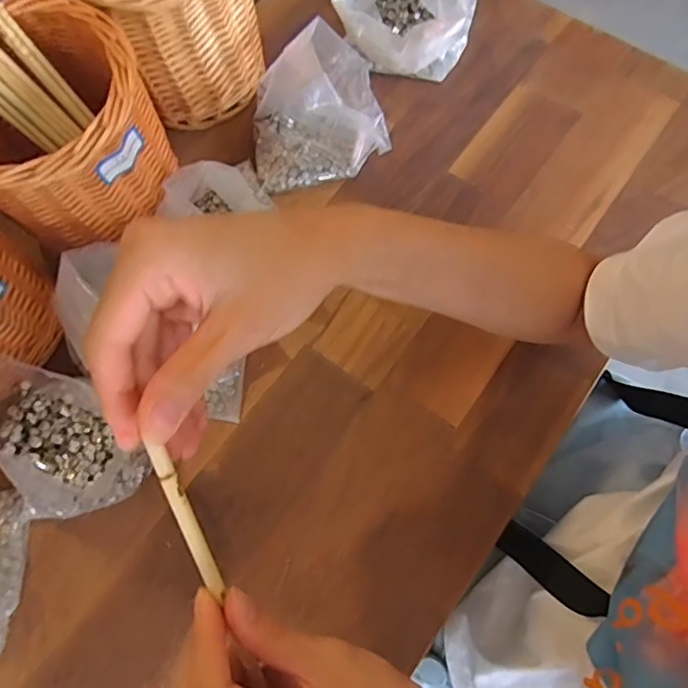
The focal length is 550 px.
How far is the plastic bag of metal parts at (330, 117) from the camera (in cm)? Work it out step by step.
Edges: (317, 16), (317, 185)
Actual size ≈ 16.2 cm
Apparent size = 185 - 16 = 169 px
Distance = focal length · actual size / apparent size = 550 · 16.2 / 169 = 52.7 cm
